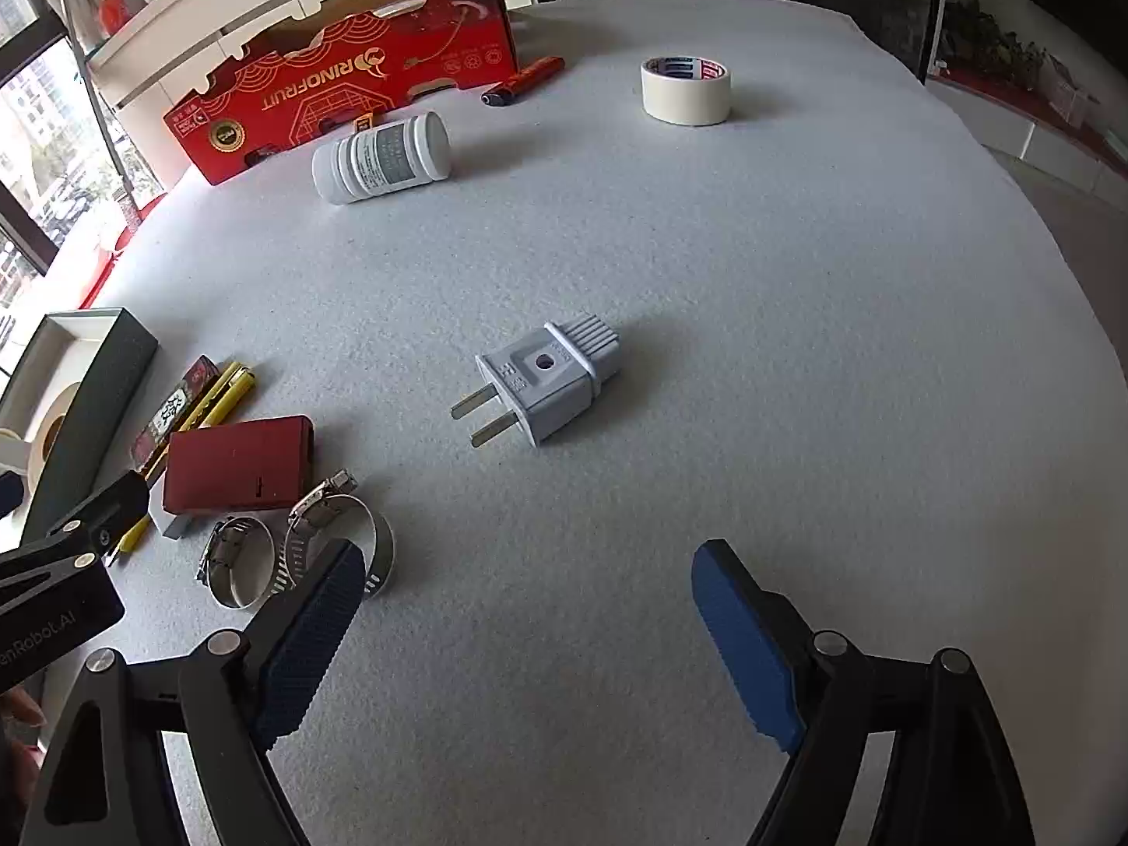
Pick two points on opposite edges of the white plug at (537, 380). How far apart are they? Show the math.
Physical size ≈ 3.0 cm
Endpoints: (512, 344), (567, 422)
Apparent size = √((567 − 512)² + (422 − 344)²) = 95 px
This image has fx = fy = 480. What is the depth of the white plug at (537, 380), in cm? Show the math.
Depth = focal length × physical size ÷ apparent size = 480 × 3.0 ÷ 95 = 15.2 cm
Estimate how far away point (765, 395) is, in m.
0.14
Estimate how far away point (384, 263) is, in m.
0.21
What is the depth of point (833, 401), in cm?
13.9
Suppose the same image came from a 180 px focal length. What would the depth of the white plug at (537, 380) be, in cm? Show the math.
Depth = focal length × physical size ÷ apparent size = 180 × 3.0 ÷ 95 = 5.7 cm
